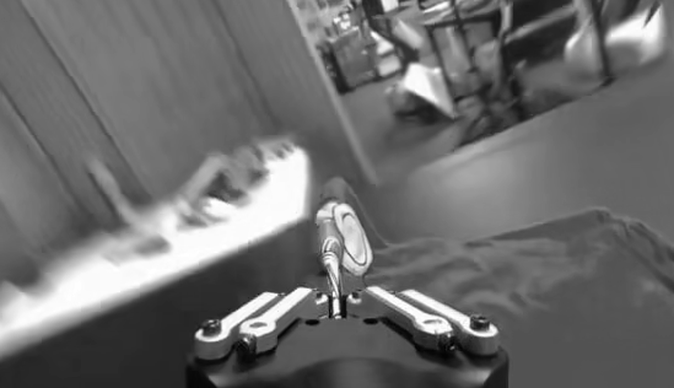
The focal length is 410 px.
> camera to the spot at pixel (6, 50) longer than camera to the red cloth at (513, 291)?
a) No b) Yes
b
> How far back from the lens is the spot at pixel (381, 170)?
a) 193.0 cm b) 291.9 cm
b
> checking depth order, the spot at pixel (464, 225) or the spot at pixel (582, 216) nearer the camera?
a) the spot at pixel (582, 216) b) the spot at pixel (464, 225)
a
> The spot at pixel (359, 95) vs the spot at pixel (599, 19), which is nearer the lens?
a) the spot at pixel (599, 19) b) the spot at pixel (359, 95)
a
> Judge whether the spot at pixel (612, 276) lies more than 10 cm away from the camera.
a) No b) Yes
b
